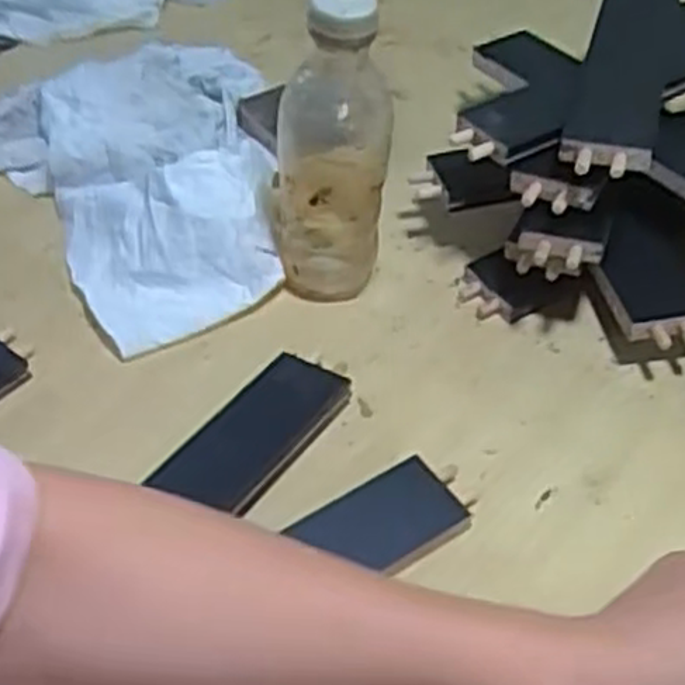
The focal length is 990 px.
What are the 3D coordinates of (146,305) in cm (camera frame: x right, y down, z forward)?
(-13.4, -2.4, 69.4)

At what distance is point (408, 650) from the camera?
0.35 metres

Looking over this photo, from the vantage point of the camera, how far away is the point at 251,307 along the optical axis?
68.6cm

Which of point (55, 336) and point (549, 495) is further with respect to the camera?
point (55, 336)

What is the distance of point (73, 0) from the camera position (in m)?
0.92

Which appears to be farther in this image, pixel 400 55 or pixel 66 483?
pixel 400 55

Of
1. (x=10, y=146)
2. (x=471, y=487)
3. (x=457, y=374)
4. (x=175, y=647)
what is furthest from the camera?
(x=10, y=146)

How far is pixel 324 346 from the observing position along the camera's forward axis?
2.156 ft

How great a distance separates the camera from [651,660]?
1.106ft

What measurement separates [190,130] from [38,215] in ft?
0.45

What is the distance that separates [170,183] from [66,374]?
14.6 cm

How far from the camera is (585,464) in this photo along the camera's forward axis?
61.6 cm

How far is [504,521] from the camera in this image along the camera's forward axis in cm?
58.6

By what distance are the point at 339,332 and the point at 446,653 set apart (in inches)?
13.59

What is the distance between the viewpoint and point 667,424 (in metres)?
0.65

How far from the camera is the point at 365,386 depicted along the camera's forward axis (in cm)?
64.4

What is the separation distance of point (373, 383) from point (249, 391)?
3.16 inches

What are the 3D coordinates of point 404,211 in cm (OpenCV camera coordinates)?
(4.8, -10.0, 77.1)

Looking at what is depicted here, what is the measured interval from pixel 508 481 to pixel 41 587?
1.110 ft

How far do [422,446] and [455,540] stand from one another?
67mm

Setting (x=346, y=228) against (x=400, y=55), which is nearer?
(x=346, y=228)

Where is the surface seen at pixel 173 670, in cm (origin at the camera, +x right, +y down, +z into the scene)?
(-6.0, 11.6, 34.5)

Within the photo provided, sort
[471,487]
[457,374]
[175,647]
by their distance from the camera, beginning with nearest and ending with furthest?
[175,647], [471,487], [457,374]
